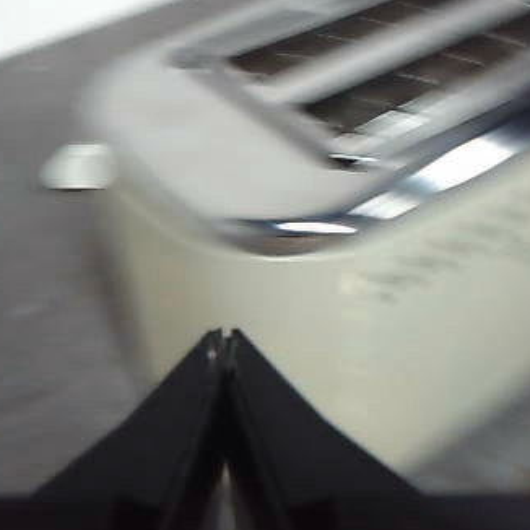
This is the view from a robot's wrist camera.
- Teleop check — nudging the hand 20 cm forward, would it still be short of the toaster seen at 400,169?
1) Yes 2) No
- 2) No
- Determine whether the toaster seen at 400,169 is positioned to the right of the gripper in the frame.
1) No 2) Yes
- 2) Yes
